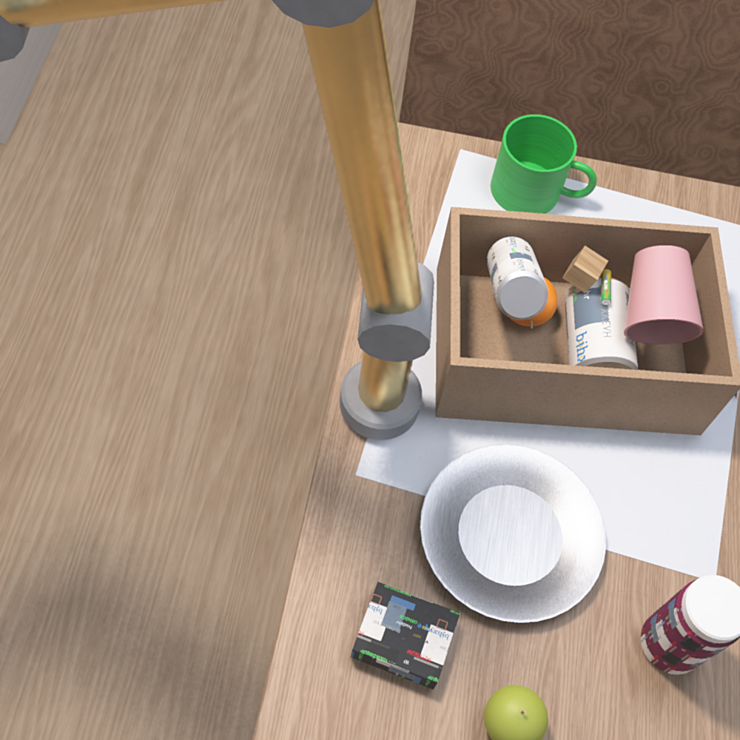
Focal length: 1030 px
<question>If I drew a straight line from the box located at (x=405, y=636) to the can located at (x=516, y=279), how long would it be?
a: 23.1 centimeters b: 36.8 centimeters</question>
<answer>b</answer>
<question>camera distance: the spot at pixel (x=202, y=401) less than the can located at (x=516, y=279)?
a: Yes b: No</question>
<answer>b</answer>
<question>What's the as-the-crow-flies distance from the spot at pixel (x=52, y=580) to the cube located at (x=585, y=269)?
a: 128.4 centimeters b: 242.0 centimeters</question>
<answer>a</answer>
